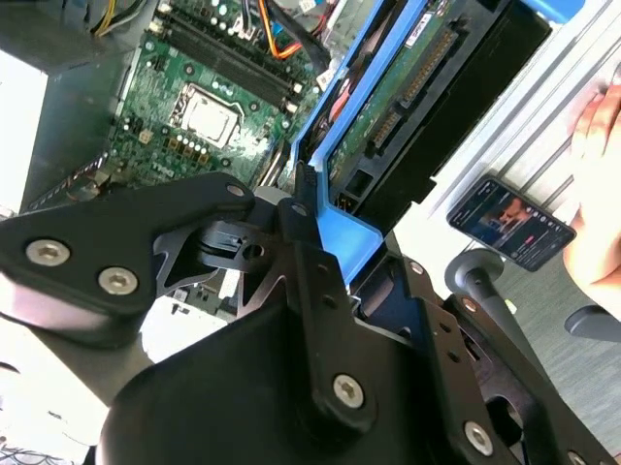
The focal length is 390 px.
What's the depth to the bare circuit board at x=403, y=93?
11.4 cm
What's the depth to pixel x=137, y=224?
8.0 cm
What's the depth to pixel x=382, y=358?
8.3 cm
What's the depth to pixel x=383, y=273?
13.0 cm
